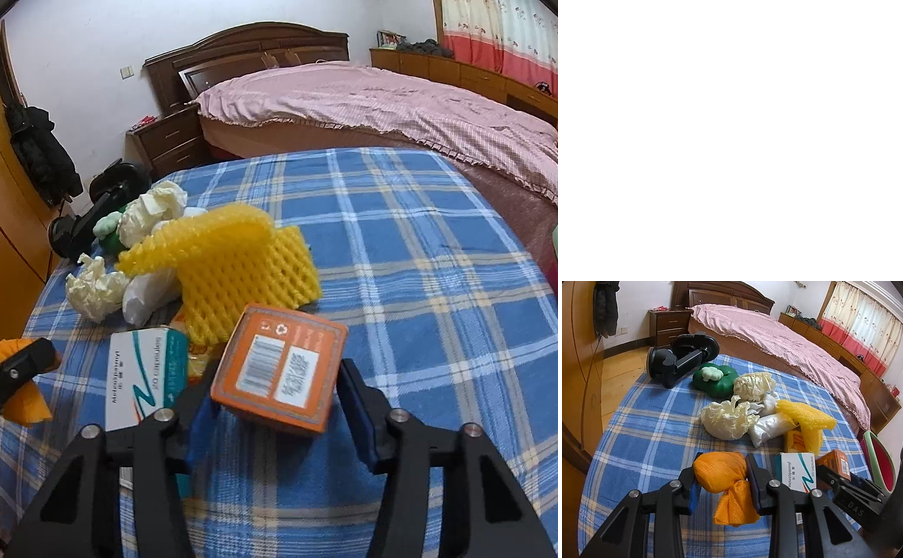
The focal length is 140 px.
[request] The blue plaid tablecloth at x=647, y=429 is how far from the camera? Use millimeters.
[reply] 171 mm
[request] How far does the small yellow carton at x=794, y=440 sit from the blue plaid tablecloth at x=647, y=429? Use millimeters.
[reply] 212 mm
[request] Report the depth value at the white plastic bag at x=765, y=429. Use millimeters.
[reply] 192 mm
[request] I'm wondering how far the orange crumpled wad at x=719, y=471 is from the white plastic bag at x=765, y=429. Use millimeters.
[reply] 120 mm
